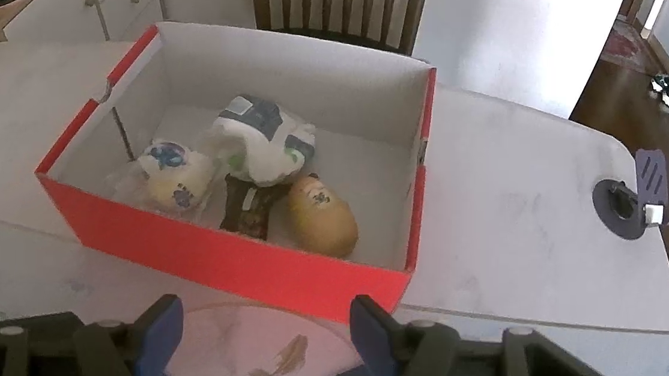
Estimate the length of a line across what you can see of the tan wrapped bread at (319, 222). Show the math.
Physical span ≈ 6.8 cm
Edges: (287, 192), (352, 252)
Span in pixels = √((352 - 287)² + (252 - 192)²) = 88 px
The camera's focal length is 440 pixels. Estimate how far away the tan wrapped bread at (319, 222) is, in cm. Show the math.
Depth = focal length × physical span / span in pixels = 440 × 6.8 / 88 = 34.0 cm
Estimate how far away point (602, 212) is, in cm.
36.2
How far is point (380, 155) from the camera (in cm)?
42.1
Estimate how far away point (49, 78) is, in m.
0.500
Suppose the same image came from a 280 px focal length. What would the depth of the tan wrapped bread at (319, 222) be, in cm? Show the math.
Depth = focal length × physical span / span in pixels = 280 × 6.8 / 88 = 21.6 cm
